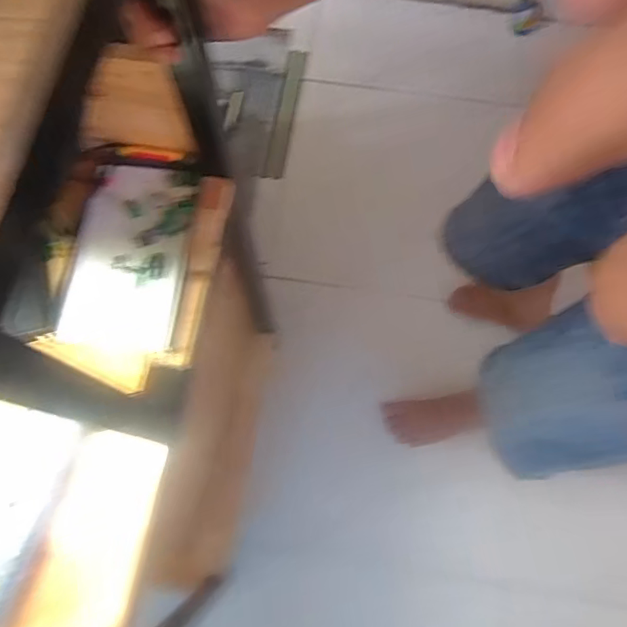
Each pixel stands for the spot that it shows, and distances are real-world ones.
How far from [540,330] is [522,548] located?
579 mm

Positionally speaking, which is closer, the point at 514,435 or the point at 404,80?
the point at 514,435

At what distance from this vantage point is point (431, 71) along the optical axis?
127.1 cm

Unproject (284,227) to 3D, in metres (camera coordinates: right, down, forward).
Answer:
(-0.067, -0.198, 1.187)

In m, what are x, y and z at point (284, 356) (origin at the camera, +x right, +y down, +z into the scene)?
(-0.061, 0.090, 1.082)

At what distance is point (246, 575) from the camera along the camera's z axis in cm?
94.8

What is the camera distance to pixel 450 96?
1.255 meters

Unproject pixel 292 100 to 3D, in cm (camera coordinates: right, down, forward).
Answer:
(-5.0, -51.1, 124.0)

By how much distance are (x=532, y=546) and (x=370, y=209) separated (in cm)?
77.4

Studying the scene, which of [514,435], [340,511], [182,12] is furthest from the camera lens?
[340,511]

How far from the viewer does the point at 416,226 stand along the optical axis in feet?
3.924

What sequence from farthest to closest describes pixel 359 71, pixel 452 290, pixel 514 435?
pixel 359 71
pixel 452 290
pixel 514 435

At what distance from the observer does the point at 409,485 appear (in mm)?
1020

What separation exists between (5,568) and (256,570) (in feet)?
2.154

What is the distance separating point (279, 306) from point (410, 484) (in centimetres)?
45.3

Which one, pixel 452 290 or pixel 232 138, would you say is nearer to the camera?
pixel 452 290

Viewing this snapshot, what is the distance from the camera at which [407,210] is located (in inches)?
47.61

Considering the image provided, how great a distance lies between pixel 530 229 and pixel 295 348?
585mm

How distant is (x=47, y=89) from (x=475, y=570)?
1027mm

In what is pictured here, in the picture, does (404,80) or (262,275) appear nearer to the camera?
(262,275)

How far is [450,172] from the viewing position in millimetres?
1215

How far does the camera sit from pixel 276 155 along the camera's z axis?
1214 millimetres

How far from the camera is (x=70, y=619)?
381 millimetres
